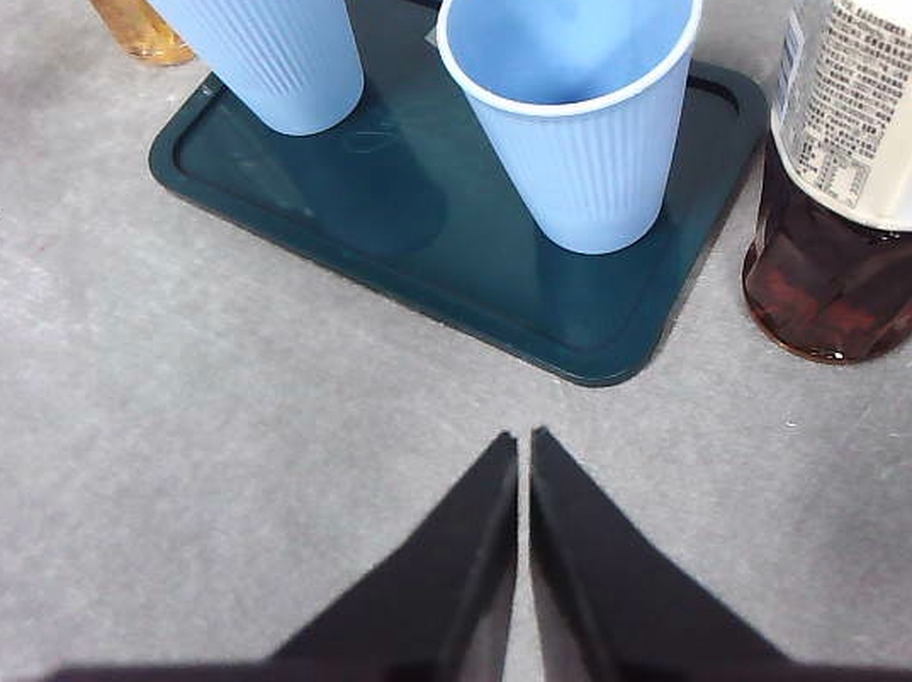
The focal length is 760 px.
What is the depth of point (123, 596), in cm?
28.6
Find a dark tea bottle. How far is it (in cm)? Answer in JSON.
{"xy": [906, 106], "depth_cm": 16.2}
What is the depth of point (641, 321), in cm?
29.8
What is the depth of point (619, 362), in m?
0.29
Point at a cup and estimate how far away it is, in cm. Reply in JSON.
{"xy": [574, 72], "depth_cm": 30.2}
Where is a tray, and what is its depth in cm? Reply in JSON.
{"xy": [270, 165], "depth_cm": 36.4}
